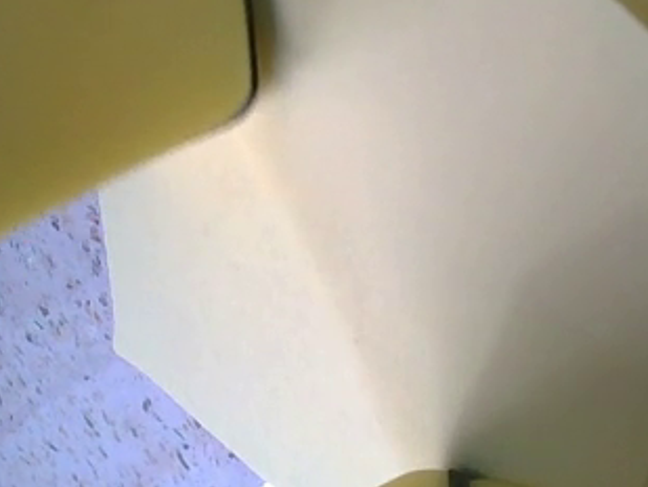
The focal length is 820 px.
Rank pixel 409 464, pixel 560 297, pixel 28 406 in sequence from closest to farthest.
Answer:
pixel 560 297 < pixel 409 464 < pixel 28 406

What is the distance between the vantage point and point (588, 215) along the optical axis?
6.4cm

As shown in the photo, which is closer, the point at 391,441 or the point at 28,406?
the point at 391,441

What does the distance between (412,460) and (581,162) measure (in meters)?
0.049

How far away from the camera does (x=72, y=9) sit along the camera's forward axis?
7.1 cm

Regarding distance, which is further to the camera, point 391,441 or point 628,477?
point 391,441

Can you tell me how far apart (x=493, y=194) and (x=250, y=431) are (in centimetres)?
7.1

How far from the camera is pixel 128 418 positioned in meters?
0.165

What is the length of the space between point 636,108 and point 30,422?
0.195 meters

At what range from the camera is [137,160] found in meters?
0.077

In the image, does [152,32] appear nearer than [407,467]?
Yes

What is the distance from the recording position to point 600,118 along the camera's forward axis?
0.060 meters

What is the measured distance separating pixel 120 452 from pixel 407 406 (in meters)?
0.100

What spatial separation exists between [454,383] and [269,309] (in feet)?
0.106

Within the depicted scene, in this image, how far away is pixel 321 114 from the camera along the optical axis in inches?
3.29

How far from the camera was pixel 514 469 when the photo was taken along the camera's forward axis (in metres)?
0.083

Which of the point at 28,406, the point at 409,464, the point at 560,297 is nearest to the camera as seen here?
the point at 560,297

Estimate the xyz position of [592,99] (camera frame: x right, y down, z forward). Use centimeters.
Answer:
(2.0, -1.1, 5.9)

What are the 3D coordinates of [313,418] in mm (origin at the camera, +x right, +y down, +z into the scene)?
(-1, 23, 112)

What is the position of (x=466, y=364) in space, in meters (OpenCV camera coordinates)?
(0.014, 0.012, 0.082)

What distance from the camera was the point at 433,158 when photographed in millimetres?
74

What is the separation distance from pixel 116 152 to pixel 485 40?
0.111 ft

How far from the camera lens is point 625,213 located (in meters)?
0.061
